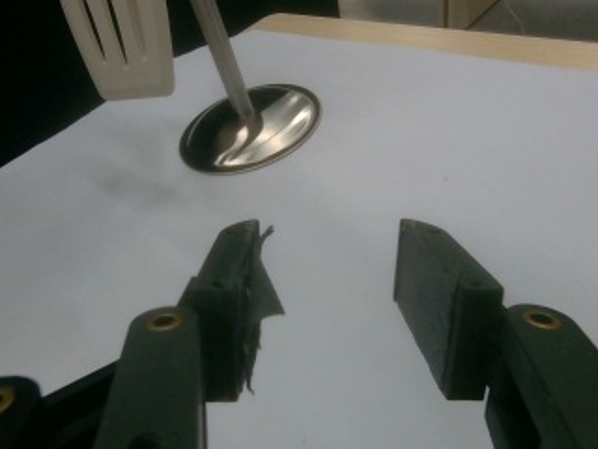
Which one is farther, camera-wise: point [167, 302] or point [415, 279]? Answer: Point [167, 302] is farther.
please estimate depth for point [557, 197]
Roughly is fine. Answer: Somewhere near 26 cm.
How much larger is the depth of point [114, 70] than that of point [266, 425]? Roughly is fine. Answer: Approximately 8 cm.
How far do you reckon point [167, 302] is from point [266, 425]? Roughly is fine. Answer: Somewhere around 12 cm.
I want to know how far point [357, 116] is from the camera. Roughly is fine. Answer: 37 cm.
